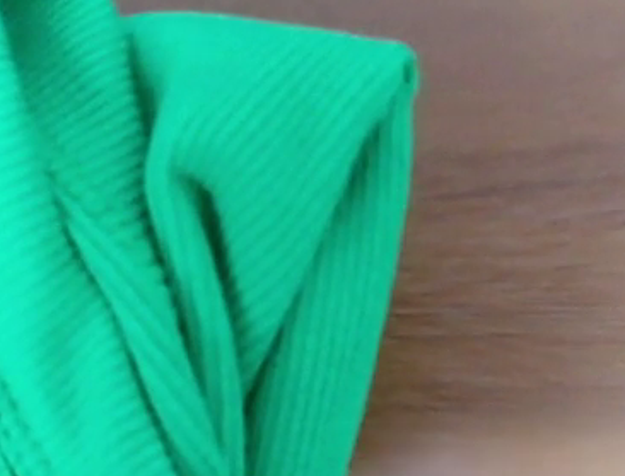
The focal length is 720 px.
farther from viewpoint the surface at [9, 294] vs the surface at [617, 89]: the surface at [617, 89]
the green garment at [19, 357] distance from viewpoint: 0.077 m
farther object (the surface at [101, 403] | the surface at [617, 246]): the surface at [617, 246]
the surface at [113, 258] z-depth: 0.081 m
depth reading for the surface at [202, 430]: 0.081 m
